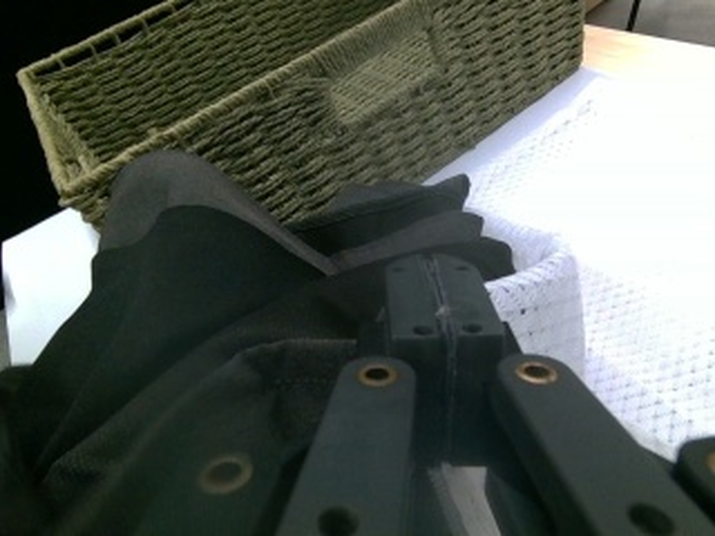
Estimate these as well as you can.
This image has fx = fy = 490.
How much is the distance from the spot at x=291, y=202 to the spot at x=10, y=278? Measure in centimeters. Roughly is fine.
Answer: Close to 29 cm.
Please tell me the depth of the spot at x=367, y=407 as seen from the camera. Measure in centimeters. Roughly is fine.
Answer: That's 7 cm.
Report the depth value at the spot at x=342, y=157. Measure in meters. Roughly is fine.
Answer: Its depth is about 0.31 m.
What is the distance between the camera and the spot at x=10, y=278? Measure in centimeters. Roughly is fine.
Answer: Depth: 43 cm.
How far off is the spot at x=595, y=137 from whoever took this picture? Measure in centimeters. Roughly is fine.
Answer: 33 cm.
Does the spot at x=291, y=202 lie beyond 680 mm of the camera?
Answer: No
